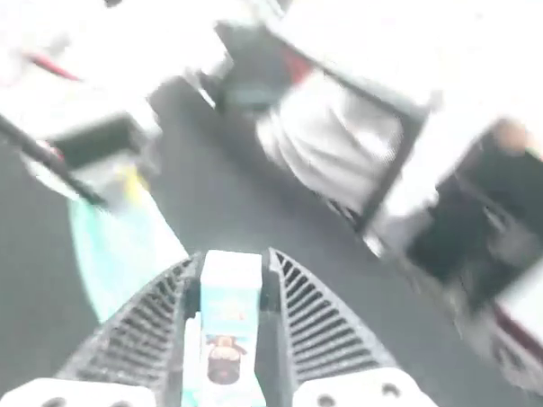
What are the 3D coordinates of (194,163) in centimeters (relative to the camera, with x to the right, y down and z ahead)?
(-10.0, -5.1, 52.8)

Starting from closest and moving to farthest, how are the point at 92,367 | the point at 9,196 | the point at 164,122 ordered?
the point at 92,367
the point at 9,196
the point at 164,122

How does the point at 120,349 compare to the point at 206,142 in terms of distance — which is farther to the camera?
the point at 206,142

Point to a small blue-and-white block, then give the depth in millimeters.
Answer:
(229, 299), 121 millimeters

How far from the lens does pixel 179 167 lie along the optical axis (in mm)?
511

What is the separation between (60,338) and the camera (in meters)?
0.318

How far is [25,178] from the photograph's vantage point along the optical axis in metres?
0.413

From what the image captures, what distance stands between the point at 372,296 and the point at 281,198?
16.7 cm

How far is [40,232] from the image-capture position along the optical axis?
1.231 feet

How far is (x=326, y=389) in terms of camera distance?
0.075 meters

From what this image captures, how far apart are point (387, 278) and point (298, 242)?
119 millimetres

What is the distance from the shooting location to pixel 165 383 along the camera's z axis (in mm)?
80

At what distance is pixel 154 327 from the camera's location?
93mm

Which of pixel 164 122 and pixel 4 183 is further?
pixel 164 122

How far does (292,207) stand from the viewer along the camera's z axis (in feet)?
1.758

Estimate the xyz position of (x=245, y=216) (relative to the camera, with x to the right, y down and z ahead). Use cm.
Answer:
(-3.1, 1.6, 49.1)

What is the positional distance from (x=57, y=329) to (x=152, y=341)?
282mm
